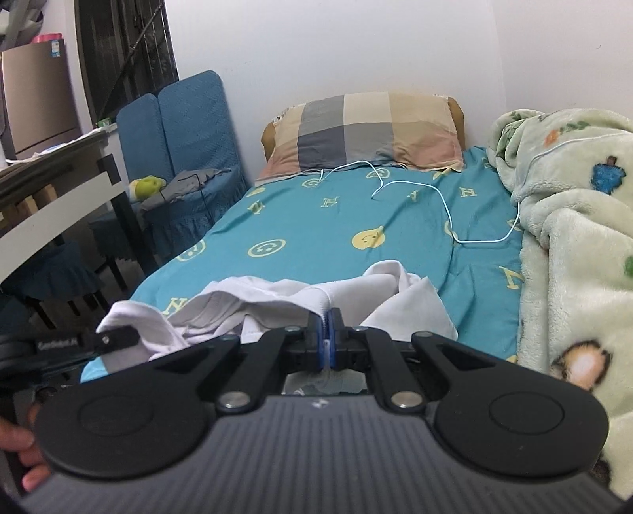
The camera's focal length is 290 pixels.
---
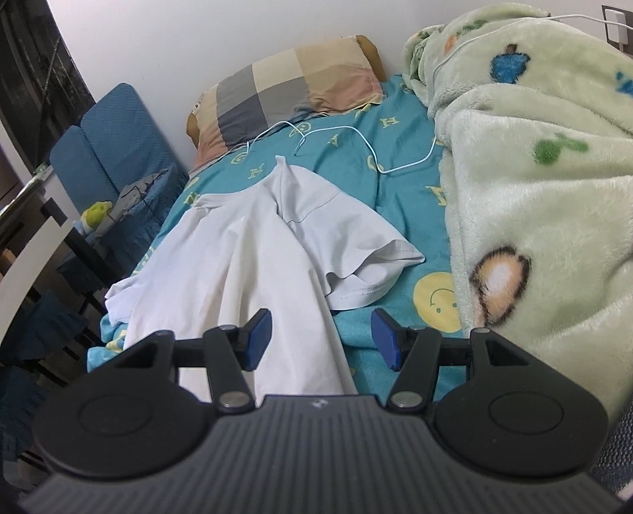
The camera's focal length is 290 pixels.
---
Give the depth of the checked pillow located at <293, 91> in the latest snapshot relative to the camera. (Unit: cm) Around 89.2 cm
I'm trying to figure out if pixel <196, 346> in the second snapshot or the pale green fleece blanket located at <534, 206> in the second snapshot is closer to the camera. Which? Pixel <196, 346> in the second snapshot
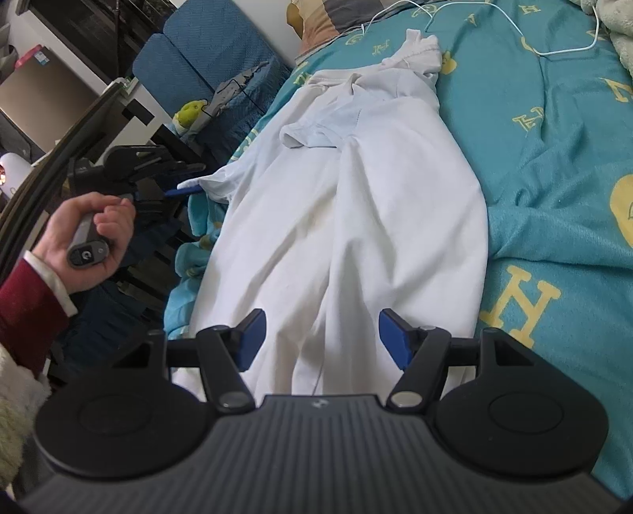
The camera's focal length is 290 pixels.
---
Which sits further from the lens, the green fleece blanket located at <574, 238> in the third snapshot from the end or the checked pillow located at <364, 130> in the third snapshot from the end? The checked pillow
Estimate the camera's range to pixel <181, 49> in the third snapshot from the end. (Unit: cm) Around 113.3 cm
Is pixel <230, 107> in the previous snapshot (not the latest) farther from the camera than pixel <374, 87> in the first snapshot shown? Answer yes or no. No
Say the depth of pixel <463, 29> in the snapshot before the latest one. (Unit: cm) Around 31.0 cm
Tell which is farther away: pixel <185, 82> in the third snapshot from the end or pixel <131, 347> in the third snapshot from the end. Pixel <185, 82> in the third snapshot from the end
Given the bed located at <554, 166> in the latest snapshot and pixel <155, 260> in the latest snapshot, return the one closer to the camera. The bed located at <554, 166> in the latest snapshot
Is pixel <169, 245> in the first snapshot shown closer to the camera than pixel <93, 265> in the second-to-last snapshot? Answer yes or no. No
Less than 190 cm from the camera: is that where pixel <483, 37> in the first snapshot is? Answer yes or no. Yes
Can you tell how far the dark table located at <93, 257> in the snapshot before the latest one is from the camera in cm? Around 76.0 cm
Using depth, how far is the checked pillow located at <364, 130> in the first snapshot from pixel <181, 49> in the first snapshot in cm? Around 107.7 cm
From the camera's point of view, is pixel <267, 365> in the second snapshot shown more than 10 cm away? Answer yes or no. Yes
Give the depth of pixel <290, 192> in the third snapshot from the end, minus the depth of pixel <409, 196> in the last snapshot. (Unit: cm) 62.6 cm
